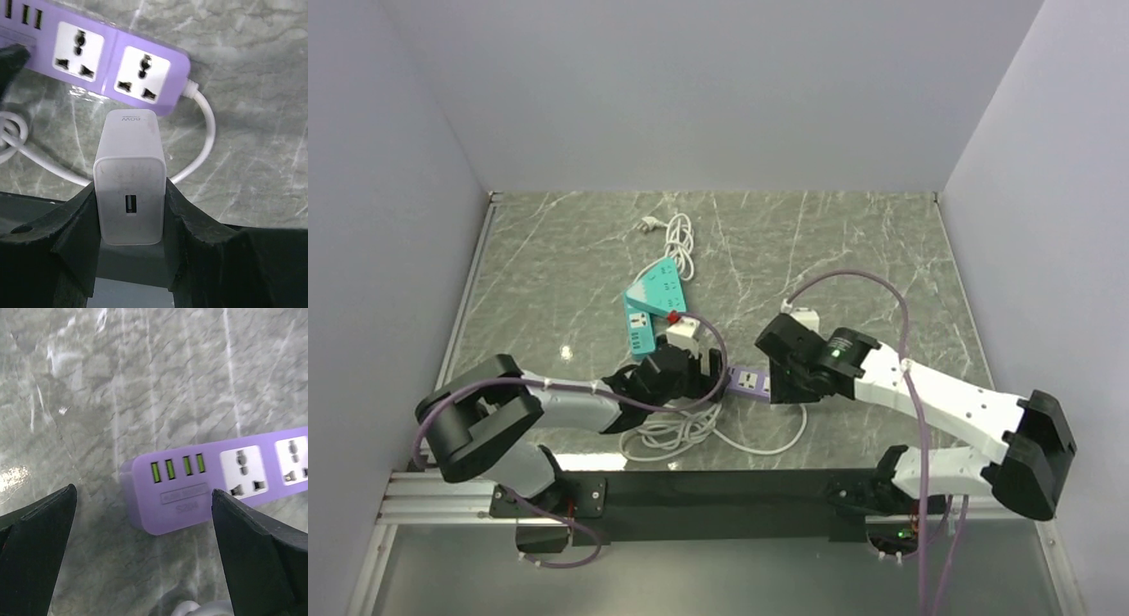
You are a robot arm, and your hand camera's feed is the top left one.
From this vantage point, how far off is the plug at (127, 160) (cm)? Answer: 10.5 centimeters
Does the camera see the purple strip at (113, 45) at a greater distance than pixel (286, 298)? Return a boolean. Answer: true
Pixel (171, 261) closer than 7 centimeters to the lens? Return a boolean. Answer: false
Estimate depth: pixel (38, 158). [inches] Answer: 10.0 inches
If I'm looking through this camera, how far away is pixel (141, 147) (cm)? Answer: 10.9 centimeters
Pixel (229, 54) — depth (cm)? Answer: 20.0 centimeters
